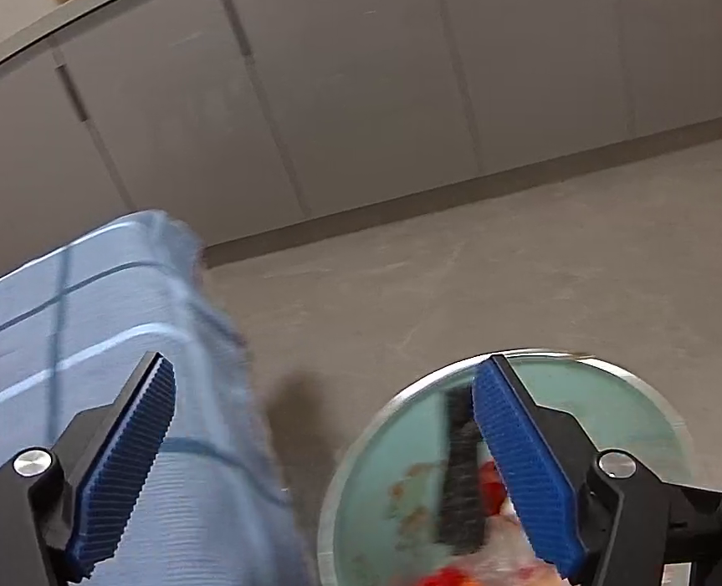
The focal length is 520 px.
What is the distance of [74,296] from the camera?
0.368 meters

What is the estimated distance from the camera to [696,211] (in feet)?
3.131

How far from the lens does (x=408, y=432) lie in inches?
12.87

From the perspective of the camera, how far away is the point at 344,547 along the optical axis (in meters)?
0.283

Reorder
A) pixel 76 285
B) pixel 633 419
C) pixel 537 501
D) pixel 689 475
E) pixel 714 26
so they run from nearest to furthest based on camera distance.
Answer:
pixel 537 501 < pixel 689 475 < pixel 633 419 < pixel 76 285 < pixel 714 26

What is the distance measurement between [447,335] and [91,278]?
674 millimetres

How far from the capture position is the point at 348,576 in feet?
0.897

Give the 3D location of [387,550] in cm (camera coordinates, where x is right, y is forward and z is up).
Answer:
(2.2, 34.2, -18.8)

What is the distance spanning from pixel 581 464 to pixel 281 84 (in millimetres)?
1063

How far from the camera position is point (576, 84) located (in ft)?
3.347

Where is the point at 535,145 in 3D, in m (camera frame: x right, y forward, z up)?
(0.407, 1.114, 0.332)

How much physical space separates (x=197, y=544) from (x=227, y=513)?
0.026 m

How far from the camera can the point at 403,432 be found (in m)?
0.325

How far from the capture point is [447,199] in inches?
47.54

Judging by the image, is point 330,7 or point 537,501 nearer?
point 537,501

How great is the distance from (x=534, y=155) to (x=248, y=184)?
0.675 metres

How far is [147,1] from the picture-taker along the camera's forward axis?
2.899 ft

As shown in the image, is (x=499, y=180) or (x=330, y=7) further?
(x=499, y=180)

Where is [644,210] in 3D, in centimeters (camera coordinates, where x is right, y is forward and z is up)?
(63.3, 101.5, 16.5)

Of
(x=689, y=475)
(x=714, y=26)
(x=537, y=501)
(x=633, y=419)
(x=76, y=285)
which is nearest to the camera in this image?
(x=537, y=501)

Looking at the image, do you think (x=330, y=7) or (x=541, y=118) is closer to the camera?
(x=330, y=7)

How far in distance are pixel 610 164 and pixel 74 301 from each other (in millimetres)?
1197

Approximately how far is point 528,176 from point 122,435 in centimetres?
120.6
